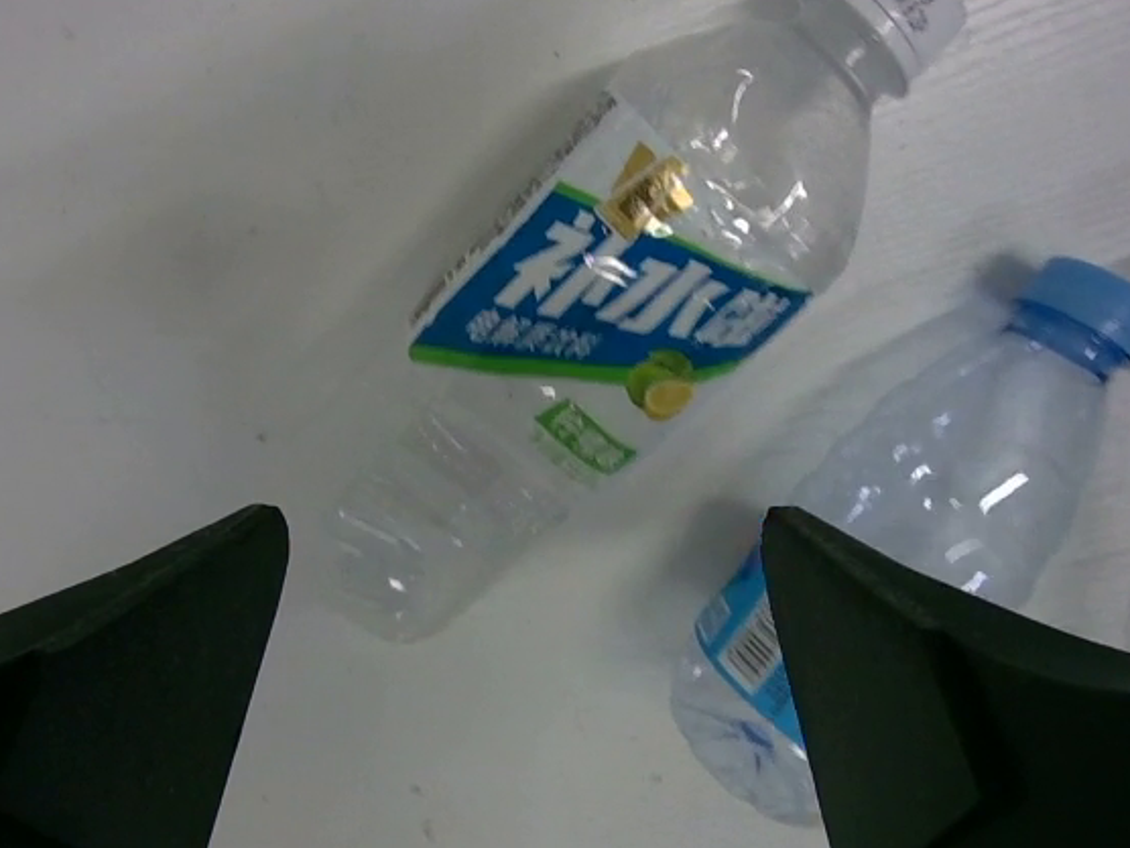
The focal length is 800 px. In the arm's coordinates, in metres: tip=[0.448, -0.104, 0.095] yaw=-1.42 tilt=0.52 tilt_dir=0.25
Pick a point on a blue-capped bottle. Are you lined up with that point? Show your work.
Blue-capped bottle: at (964, 470)
Spot straight below the gripper: (532, 465)
Offset right in the image ≈ 0.111 m
Offset up in the image ≈ -0.015 m
Image right, in the arm's axes = (cos(yaw), sin(yaw)) = (cos(-1.42), sin(-1.42)) = (0.150, -0.989)
Image up, in the arm's axes = (-sin(yaw), cos(yaw)) = (0.989, 0.150)
Move = offset right × image right + offset up × image up = 0.111 × (0.150, -0.989) + (-0.015) × (0.989, 0.150) = (0.002, -0.112) m
Target = tip + move = (0.448, -0.104) + (0.002, -0.112) = (0.450, -0.216) m
Distance to move = √(0.002² + (-0.112)²) = 0.112 m
Lined up (within 0.02 m)? 0.112 ≥ 0.02, so no
